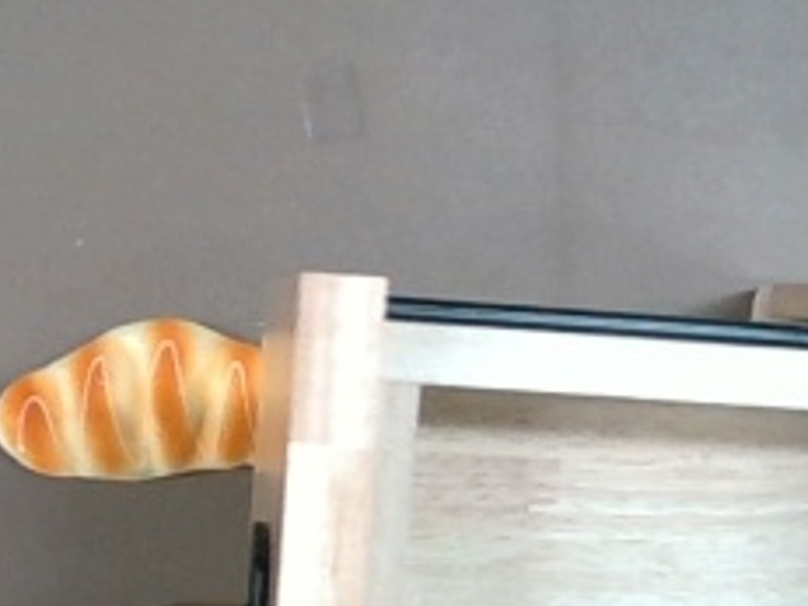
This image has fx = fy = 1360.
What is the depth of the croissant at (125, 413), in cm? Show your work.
Physical size ≈ 6.1 cm
Edge pixels: (125, 324), (125, 478)
Size in pixels = 478 − 324 = 154 px
Distance from the camera = focal length × physical size / size in pixels = 1360 × 6.1 / 154 = 53.9 cm
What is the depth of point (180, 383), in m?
0.530
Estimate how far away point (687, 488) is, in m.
0.369
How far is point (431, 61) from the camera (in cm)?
55.6
